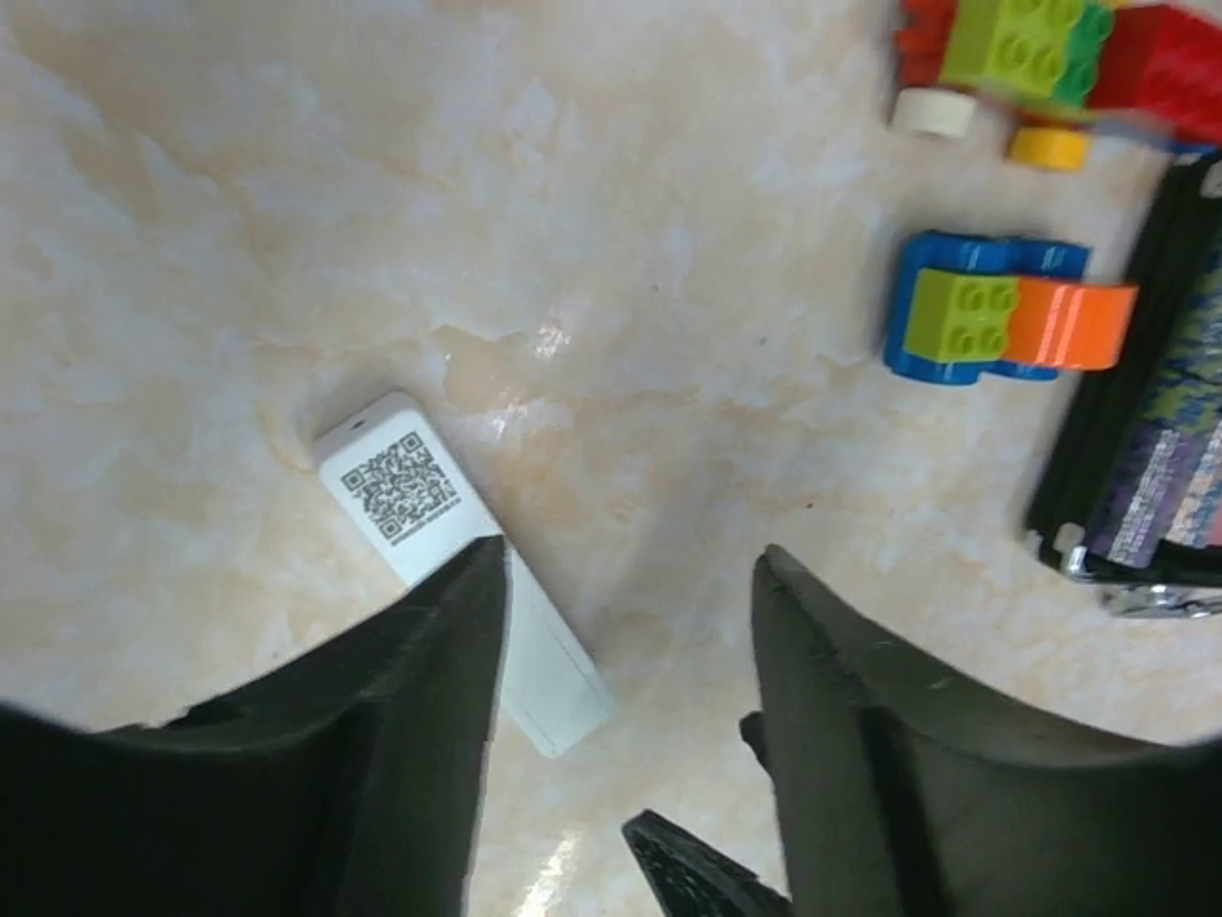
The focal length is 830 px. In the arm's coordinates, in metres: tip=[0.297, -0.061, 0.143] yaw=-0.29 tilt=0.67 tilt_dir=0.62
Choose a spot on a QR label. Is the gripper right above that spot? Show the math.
QR label: at (398, 482)
Going straight down, the gripper lands at: (436, 387)
Gap right in the image: about -0.018 m
Gap up in the image: about -0.022 m
Image right, in the arm's axes = (cos(yaw), sin(yaw)) = (cos(-0.29), sin(-0.29)) = (0.958, -0.286)
Image up, in the arm's axes = (-sin(yaw), cos(yaw)) = (0.286, 0.958)
Move = gap right * image right + gap up * image up = -0.018 * (0.958, -0.286) + (-0.022) * (0.286, 0.958) = (-0.024, -0.016) m
Target = tip + move = (0.297, -0.061) + (-0.024, -0.016) = (0.273, -0.077) m
Distance to move = sqrt((-0.024)^2 + (-0.016)^2) = 0.029 m
Lined up (within 0.02 m)? 0.029 >= 0.02, so no
